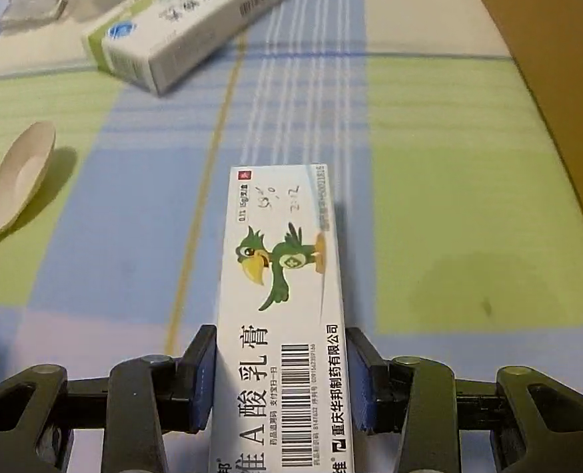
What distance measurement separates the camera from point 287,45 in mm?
285

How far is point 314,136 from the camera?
0.240 meters

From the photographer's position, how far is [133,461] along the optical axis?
6.2 centimetres

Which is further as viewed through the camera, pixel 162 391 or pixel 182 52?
pixel 182 52

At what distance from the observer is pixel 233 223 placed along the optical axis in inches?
6.13

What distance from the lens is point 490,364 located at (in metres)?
0.167

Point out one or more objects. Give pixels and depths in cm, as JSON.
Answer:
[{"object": "ointment box", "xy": [282, 291], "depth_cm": 13.9}]

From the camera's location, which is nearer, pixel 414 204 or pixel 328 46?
pixel 414 204

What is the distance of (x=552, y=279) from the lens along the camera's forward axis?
7.25 inches

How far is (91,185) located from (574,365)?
229 mm

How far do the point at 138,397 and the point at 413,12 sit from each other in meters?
0.299

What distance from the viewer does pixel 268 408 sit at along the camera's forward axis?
11.9 cm

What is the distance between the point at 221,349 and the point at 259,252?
0.033m

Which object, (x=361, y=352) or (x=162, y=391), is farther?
(x=361, y=352)

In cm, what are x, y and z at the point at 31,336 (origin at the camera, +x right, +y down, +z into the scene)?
(-10.8, 4.2, 18.6)

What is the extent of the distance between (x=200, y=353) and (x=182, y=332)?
72 mm

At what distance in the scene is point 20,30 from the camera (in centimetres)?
33.7

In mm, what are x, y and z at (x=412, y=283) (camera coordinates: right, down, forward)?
(47, 18, 190)
